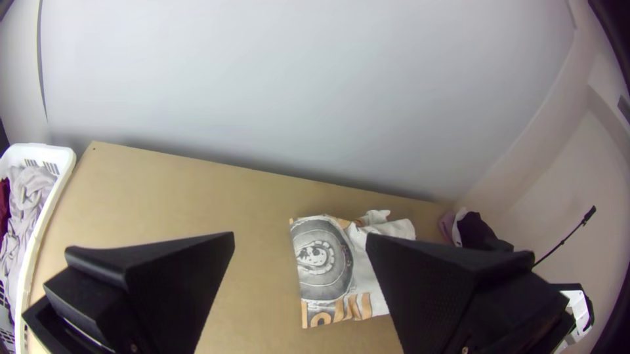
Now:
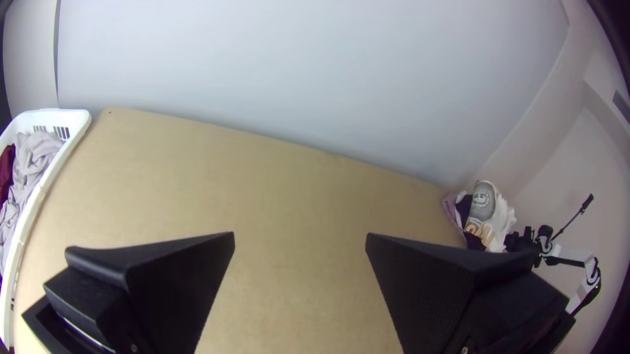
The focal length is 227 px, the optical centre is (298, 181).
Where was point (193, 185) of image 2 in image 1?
[179, 230]
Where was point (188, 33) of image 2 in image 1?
[168, 58]
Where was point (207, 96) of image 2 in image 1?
[193, 122]
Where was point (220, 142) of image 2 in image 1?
[206, 178]
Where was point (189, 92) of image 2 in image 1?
[175, 119]
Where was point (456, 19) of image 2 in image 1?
[460, 28]
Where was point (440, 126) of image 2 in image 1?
[440, 142]
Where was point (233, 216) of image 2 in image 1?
hidden
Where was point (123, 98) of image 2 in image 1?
[111, 124]
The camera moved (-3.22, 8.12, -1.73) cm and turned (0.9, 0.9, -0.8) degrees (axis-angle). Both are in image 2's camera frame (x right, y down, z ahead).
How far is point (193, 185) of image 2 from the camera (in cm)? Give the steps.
In image 1: (179, 230)
Lens distortion: too large to triangulate
Depth ~ 36.2 cm
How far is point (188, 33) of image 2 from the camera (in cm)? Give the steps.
In image 1: (168, 58)
Lens distortion: too large to triangulate
Depth ~ 41.7 cm
